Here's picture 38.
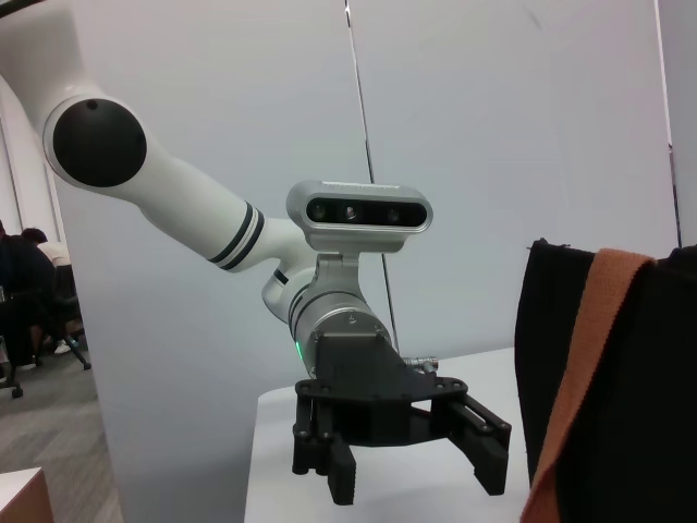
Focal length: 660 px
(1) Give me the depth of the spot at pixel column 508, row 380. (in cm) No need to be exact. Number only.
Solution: 76
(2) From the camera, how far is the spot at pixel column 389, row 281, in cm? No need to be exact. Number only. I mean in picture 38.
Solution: 89
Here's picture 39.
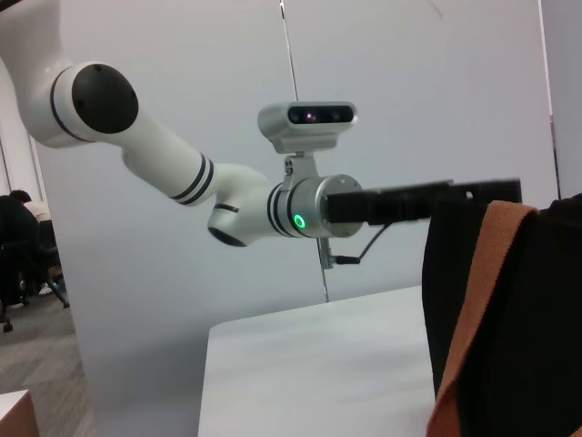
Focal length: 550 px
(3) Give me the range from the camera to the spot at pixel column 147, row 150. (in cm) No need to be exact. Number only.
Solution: 51
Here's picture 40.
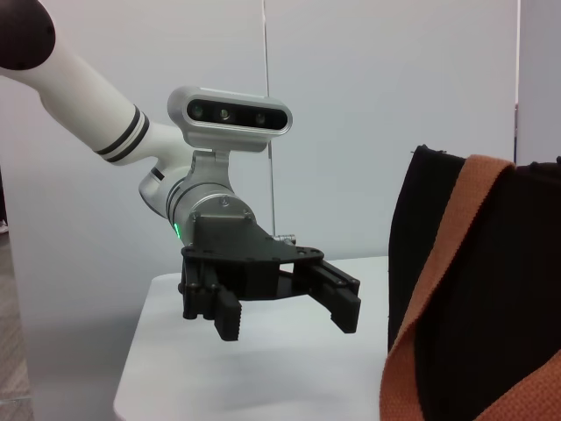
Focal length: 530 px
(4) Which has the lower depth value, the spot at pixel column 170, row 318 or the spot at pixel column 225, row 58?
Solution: spot at pixel column 170, row 318
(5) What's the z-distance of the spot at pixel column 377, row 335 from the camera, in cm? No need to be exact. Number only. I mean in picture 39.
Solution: 69
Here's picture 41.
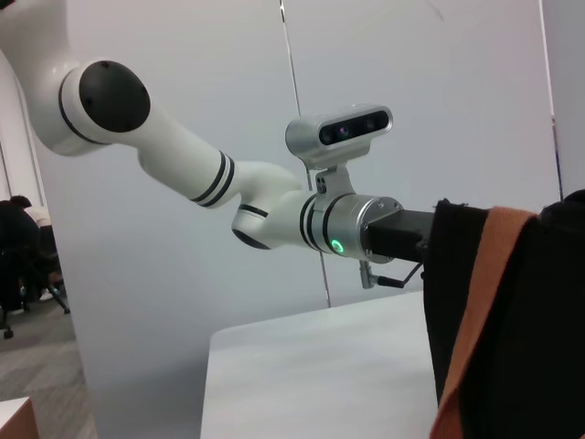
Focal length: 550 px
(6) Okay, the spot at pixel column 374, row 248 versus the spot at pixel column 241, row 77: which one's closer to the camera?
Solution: spot at pixel column 374, row 248
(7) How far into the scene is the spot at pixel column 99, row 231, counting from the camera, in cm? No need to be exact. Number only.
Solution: 85
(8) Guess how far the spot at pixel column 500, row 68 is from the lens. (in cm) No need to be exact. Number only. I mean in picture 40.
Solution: 87
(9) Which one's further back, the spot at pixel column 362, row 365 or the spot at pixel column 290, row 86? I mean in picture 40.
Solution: spot at pixel column 290, row 86
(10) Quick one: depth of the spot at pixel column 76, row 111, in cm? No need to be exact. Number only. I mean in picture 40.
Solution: 46
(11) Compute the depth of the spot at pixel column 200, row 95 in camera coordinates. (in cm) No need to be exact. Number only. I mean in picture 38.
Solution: 84
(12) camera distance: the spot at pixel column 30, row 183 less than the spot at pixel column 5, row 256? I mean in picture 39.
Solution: nope
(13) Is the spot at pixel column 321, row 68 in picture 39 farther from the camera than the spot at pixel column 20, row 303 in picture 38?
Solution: nope
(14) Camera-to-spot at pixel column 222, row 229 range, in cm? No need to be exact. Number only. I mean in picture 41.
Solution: 87
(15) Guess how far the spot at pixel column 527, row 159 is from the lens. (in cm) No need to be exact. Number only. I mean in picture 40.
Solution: 88
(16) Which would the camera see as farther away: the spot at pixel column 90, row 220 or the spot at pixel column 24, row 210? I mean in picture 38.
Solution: spot at pixel column 24, row 210
